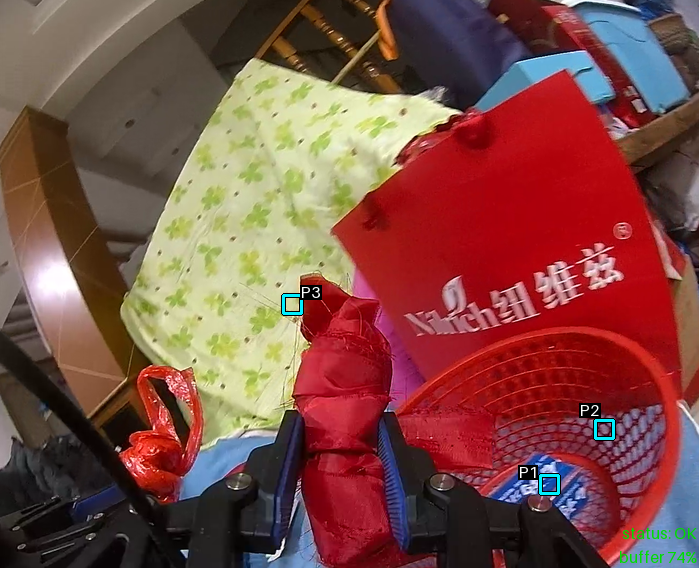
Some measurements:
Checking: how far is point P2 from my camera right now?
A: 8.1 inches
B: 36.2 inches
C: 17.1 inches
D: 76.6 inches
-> A
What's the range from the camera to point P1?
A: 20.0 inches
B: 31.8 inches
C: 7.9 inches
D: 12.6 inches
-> C
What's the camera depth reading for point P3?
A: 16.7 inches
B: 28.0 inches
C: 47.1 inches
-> C
